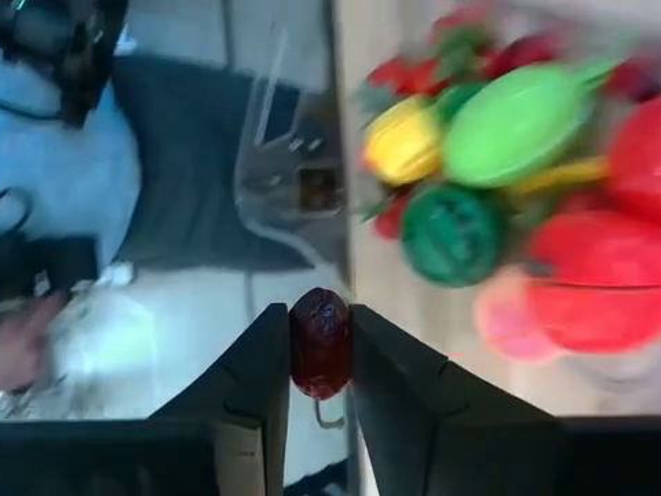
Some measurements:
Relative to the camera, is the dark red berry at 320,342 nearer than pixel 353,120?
yes
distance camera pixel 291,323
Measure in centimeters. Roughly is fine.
~10 centimeters
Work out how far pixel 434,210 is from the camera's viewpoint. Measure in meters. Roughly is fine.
~0.25 meters
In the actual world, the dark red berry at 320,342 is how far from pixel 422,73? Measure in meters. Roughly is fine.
~0.23 meters
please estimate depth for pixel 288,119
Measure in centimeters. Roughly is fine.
~41 centimeters
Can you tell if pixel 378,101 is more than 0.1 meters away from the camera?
yes
